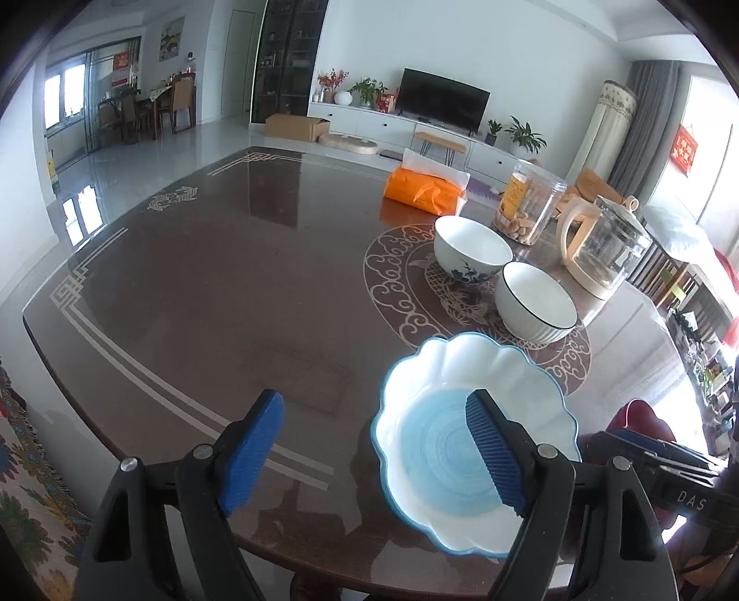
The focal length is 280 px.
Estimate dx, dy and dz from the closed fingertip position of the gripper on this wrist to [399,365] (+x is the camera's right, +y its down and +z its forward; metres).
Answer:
(0.018, -0.001, 0.066)

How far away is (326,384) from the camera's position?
23.5 centimetres

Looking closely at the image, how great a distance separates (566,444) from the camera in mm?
180

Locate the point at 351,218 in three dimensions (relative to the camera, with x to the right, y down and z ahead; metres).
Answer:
(-0.036, -0.157, 0.430)

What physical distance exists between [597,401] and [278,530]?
1.251ft

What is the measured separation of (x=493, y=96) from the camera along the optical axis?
76.65 inches

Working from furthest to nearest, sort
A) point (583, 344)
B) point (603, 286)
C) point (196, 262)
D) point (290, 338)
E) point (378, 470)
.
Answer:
point (603, 286)
point (583, 344)
point (196, 262)
point (290, 338)
point (378, 470)

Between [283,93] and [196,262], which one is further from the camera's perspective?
[283,93]

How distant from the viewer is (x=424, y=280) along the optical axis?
1.173 feet

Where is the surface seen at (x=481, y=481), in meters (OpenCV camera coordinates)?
(0.085, 0.129, 0.188)

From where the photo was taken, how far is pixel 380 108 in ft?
7.476

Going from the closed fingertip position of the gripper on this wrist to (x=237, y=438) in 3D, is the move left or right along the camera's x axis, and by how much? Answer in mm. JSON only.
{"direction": "left", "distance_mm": 43}

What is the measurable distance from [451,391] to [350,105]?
310.6cm

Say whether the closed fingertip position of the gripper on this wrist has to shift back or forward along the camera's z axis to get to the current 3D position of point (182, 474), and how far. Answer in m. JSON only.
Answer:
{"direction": "back", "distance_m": 0.074}

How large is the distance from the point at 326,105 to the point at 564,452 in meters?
3.234

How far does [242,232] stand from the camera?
35.7 cm

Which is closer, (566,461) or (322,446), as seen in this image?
(566,461)

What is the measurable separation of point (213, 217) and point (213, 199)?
0.074m

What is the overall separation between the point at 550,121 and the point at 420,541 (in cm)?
320.7

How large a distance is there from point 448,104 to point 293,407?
117.95 inches

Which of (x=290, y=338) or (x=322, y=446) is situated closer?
(x=322, y=446)

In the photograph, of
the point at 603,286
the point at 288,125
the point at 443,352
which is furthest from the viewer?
the point at 288,125

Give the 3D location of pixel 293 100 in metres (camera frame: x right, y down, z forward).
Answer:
(-0.892, -2.410, 2.385)

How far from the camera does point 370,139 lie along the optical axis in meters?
2.495

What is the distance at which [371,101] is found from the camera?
2.279 metres

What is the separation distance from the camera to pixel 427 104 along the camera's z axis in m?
2.195

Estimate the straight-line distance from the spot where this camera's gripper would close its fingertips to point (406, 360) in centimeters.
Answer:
7.5
